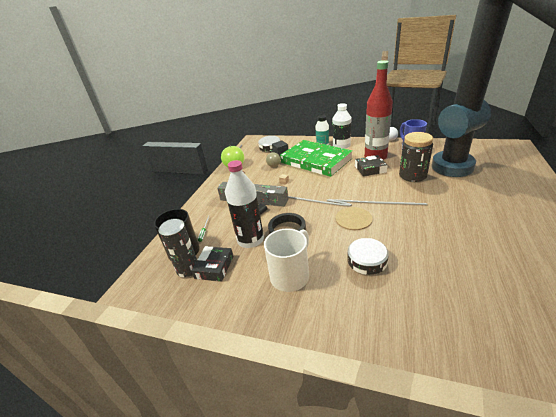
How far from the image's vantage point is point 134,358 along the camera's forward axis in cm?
33.6

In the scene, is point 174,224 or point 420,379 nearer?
point 420,379

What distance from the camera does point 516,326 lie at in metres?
0.543

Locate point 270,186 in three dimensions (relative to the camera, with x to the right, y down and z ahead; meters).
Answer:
(-0.021, -0.063, 0.917)

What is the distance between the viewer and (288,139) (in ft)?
4.222

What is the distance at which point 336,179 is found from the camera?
0.995 meters

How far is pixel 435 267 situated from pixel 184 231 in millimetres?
533

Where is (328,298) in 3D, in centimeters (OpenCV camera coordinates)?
(10.1, 18.0, 63.4)

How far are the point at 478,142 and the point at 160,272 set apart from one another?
1.093m

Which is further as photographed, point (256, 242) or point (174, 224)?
point (256, 242)

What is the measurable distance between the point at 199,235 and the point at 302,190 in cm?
34.0

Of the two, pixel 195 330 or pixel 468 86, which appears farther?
pixel 468 86

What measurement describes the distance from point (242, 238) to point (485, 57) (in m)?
0.723

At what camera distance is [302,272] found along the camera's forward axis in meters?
0.641

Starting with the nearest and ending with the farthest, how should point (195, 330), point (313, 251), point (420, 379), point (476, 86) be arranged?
point (420, 379)
point (195, 330)
point (313, 251)
point (476, 86)

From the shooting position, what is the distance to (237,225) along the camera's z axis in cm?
74.6

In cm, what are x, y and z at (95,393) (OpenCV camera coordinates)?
(-26.8, 27.2, 46.7)

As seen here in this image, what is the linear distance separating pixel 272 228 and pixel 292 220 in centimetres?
5.9

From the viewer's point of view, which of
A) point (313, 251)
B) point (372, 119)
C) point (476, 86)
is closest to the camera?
point (313, 251)

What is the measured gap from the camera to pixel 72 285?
1702 millimetres

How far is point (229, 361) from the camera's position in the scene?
0.274 meters

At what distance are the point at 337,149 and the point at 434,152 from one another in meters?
0.321

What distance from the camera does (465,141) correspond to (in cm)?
88.8
